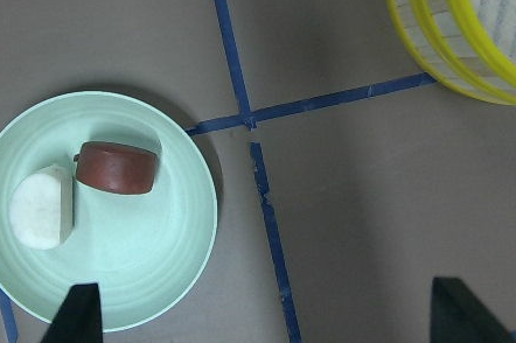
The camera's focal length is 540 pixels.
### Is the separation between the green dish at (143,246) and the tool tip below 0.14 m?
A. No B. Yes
A

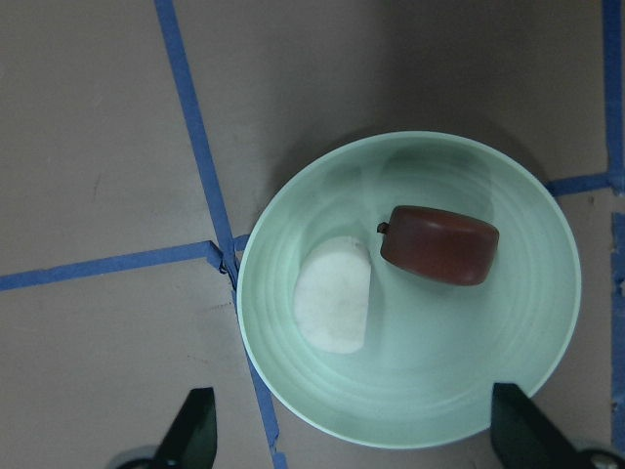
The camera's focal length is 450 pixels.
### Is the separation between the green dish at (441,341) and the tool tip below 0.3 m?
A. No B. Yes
B

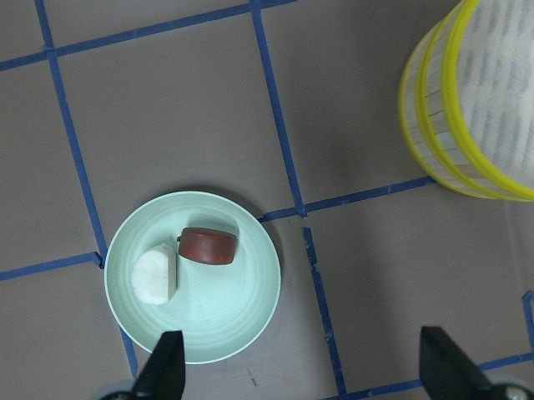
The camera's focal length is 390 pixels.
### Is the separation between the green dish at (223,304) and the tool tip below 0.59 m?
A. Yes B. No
A

